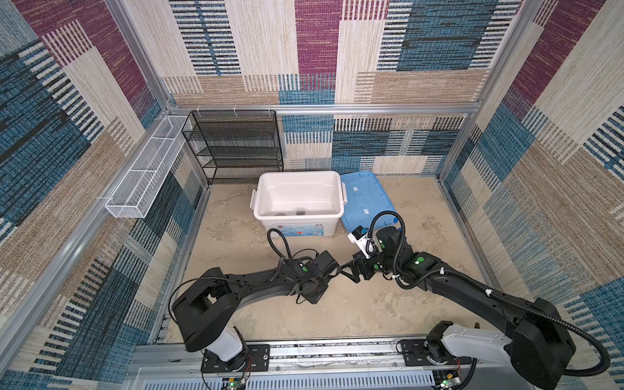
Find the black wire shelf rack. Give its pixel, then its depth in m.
(229, 146), 1.122 m
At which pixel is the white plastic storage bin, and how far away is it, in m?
(291, 203), 1.120 m
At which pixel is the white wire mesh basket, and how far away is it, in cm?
(135, 195), 71.7 cm
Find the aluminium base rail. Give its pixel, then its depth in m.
(412, 364), 0.726 m
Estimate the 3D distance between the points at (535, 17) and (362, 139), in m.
0.651
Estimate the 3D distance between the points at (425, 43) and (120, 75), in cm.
96.4
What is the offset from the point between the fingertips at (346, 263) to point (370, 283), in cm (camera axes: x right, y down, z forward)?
5.7, 3.5, -9.1
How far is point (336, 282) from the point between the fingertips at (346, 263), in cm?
15.1
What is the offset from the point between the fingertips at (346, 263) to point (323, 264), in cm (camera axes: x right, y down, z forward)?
-7.9, -3.1, -13.4
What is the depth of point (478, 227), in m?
1.023
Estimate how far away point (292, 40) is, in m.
0.794
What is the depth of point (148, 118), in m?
0.860
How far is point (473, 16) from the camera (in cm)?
76.5
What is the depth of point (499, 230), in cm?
90.4
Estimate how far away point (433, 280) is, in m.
0.552
